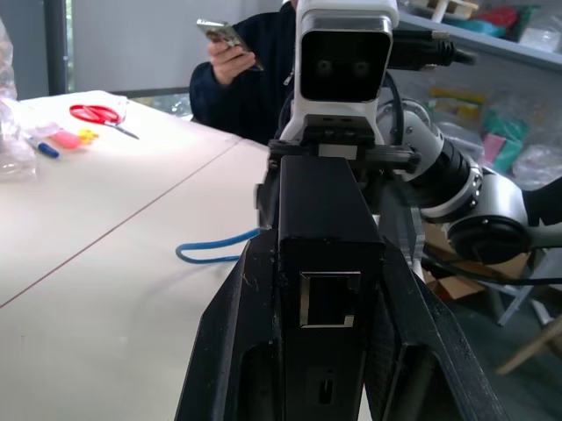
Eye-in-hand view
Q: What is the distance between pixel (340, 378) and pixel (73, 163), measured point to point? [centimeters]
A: It comes to 53.3 centimeters.
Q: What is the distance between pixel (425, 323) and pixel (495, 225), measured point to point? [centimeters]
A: It comes to 26.3 centimeters.
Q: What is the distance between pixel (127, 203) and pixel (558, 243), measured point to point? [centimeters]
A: It comes to 45.9 centimeters.
